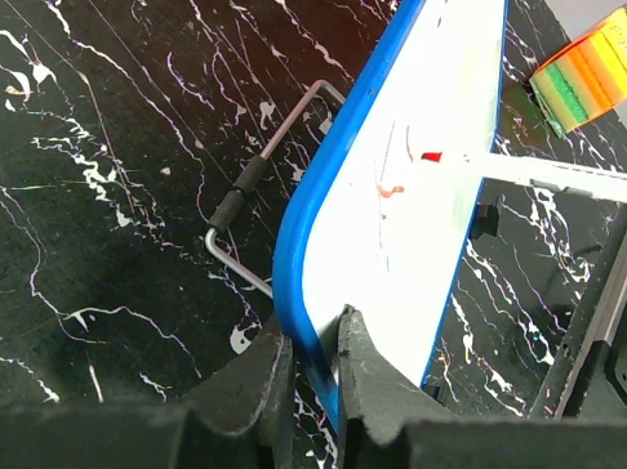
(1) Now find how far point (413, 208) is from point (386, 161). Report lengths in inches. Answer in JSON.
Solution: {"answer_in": 1.8}
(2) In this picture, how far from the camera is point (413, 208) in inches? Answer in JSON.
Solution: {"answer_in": 7.6}
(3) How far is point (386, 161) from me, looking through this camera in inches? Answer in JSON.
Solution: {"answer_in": 6.0}
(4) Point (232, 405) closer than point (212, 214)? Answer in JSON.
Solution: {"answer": true}
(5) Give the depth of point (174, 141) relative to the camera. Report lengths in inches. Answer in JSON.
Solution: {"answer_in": 10.8}
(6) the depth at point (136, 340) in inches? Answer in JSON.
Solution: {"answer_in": 9.1}
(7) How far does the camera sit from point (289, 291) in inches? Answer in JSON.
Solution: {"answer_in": 4.2}
